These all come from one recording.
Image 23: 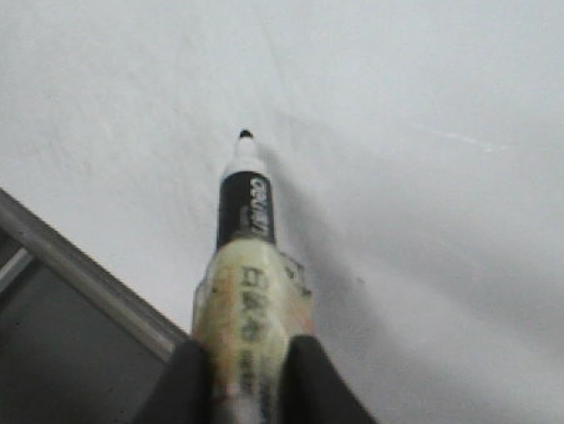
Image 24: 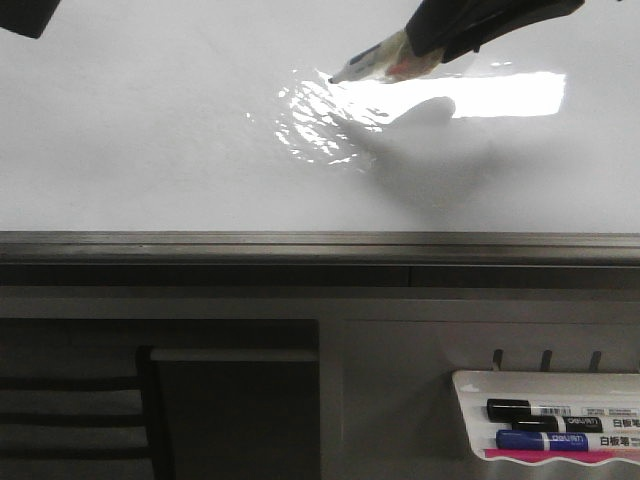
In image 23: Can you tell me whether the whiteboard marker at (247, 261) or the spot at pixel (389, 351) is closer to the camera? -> The whiteboard marker at (247, 261), it seems.
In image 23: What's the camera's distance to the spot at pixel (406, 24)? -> Around 16.4 cm.
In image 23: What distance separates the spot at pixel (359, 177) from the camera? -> Its depth is about 18.6 cm.
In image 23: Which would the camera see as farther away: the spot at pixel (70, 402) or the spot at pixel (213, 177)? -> The spot at pixel (70, 402) is more distant.
